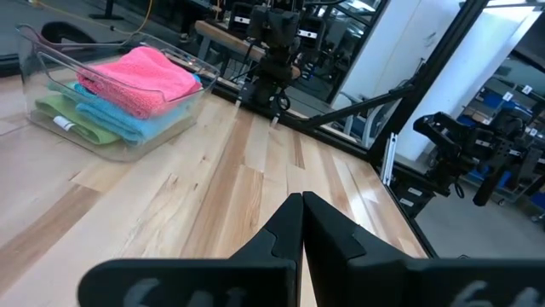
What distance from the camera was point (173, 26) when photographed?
3.89m

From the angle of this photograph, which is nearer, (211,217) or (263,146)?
(211,217)

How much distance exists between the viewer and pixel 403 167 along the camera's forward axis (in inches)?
32.54

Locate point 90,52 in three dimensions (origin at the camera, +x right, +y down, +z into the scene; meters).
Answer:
(-0.380, -0.215, 0.563)

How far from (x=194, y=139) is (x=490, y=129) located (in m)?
0.74

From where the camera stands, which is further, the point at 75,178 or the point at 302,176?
the point at 302,176

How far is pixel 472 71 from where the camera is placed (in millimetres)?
3096

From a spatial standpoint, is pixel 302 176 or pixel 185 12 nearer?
pixel 302 176

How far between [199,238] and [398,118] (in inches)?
25.61

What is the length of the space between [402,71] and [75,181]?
337.2 cm

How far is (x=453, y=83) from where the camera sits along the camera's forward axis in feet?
10.41

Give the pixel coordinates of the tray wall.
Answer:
(51, 65)

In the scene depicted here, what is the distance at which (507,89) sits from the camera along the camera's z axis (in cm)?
333.9

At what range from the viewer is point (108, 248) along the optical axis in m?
0.25

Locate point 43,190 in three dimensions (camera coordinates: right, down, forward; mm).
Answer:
(-226, 33, 266)

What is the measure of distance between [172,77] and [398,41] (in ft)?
10.34

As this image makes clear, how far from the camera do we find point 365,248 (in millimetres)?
62

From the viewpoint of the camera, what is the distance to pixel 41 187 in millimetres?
268
